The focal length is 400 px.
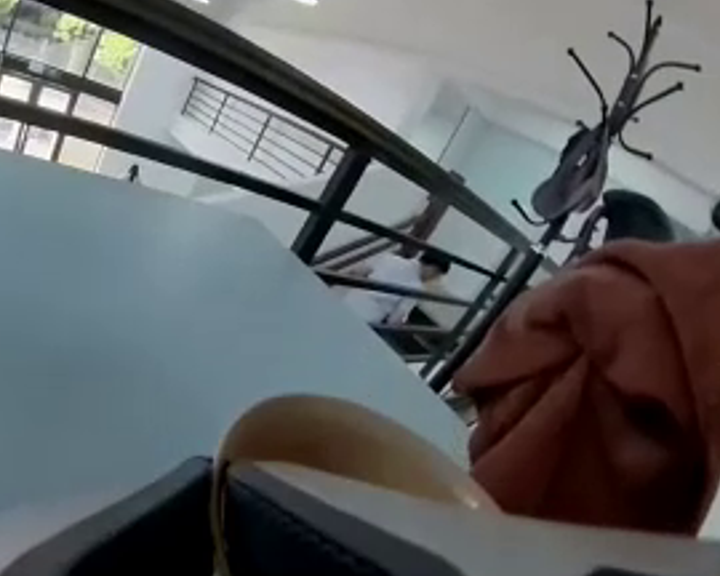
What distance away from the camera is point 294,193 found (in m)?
0.895

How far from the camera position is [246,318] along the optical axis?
376 mm

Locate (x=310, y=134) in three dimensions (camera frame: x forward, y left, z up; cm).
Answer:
(542.0, 59.7, 212.4)

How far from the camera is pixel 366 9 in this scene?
4.849m

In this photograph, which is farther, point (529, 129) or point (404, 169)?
point (529, 129)

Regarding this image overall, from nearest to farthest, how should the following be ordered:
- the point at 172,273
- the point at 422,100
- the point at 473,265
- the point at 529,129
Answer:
the point at 172,273 → the point at 473,265 → the point at 422,100 → the point at 529,129

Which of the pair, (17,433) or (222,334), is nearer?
(17,433)

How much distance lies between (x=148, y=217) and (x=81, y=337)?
0.846ft

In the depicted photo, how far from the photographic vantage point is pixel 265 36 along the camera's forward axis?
577.9cm

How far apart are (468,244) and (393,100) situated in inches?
83.74

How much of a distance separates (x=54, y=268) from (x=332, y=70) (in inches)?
228.36

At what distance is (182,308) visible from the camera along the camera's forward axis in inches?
12.71

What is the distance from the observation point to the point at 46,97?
16.297 ft

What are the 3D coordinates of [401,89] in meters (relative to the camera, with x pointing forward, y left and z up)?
(4.718, -0.597, 2.340)

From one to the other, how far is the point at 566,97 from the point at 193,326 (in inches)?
171.84

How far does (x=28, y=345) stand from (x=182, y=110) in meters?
7.765

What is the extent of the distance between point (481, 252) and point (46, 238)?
5667 mm

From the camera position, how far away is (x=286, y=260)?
1.928ft

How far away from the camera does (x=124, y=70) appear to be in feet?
18.169

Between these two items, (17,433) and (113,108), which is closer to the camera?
(17,433)

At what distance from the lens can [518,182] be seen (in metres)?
5.639

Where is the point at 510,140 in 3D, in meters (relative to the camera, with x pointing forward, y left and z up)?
(5.740, -2.193, 2.011)

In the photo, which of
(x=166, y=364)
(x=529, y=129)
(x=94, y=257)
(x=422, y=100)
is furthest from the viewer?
(x=529, y=129)
